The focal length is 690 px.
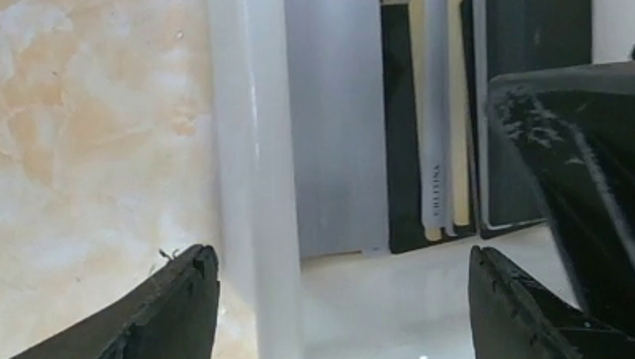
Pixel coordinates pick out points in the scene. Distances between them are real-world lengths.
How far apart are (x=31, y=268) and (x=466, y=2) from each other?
0.538ft

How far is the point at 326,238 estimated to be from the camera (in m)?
0.235

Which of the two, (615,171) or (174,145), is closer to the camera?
(615,171)

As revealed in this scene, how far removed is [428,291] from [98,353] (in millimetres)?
161

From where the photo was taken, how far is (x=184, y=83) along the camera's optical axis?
0.219 meters

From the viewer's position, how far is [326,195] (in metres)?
0.232

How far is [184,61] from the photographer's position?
218 mm

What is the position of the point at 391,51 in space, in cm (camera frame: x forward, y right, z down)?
(23.1, 2.5, -4.3)

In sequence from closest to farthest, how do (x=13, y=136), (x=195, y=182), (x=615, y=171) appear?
(x=615, y=171) < (x=13, y=136) < (x=195, y=182)

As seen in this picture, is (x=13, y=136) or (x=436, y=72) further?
(x=436, y=72)

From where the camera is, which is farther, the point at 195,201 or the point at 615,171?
the point at 195,201

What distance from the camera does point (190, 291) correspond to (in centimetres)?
12.4

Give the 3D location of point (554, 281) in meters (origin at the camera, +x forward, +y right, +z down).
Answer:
(0.252, 0.088, 0.038)

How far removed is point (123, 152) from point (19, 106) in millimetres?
32

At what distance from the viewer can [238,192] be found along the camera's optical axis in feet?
0.748

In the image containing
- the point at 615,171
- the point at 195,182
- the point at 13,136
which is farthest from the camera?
the point at 195,182

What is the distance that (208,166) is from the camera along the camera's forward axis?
22.5 cm

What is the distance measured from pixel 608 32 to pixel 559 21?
39 mm

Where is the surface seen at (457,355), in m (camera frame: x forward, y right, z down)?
(0.182, 0.037, 0.047)

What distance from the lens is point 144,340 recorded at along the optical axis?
3.86 inches

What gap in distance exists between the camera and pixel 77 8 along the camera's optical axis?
20.6cm

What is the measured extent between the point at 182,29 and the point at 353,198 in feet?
0.257

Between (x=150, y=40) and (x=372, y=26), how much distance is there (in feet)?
0.232
